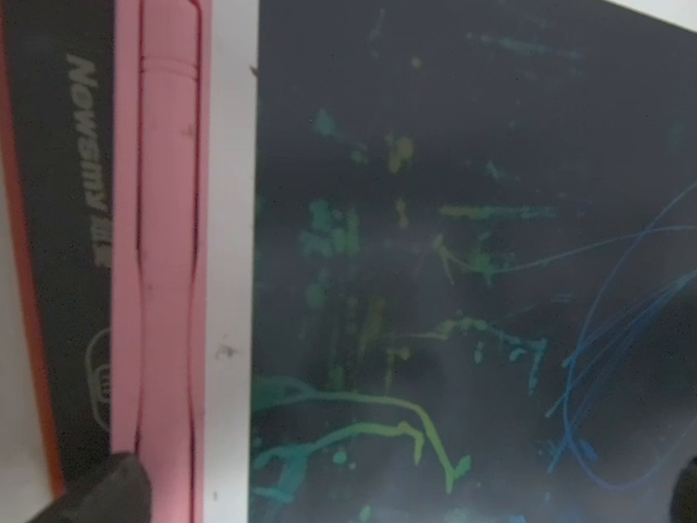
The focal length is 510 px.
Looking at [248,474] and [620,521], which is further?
[620,521]

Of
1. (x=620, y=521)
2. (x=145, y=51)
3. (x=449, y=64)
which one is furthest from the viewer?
(x=620, y=521)

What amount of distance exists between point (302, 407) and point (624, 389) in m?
0.098

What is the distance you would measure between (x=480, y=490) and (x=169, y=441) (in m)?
0.079

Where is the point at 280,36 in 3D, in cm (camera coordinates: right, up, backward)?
(-1.3, 4.3, -10.2)

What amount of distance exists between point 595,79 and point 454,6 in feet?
0.150

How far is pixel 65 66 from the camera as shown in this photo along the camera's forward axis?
98mm

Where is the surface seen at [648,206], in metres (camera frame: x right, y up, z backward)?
(0.087, 0.015, -0.144)

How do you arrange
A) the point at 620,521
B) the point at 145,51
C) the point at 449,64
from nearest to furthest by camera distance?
1. the point at 145,51
2. the point at 449,64
3. the point at 620,521

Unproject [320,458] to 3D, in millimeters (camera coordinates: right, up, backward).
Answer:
(-6, -41, -114)

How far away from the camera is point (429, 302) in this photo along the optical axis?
4.76 inches

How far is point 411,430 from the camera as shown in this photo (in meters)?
0.122

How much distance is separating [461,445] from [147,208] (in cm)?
9.0

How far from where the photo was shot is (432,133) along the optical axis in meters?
0.117

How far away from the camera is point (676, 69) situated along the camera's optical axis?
0.467 ft

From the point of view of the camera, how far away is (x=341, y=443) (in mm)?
115

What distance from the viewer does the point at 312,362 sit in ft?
0.365

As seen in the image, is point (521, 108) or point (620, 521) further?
point (620, 521)

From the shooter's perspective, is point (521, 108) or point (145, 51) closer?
point (145, 51)

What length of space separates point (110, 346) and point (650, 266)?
14.3 centimetres

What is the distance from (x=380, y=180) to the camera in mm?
113

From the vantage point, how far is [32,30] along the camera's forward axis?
0.096m

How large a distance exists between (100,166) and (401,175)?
2.46 inches
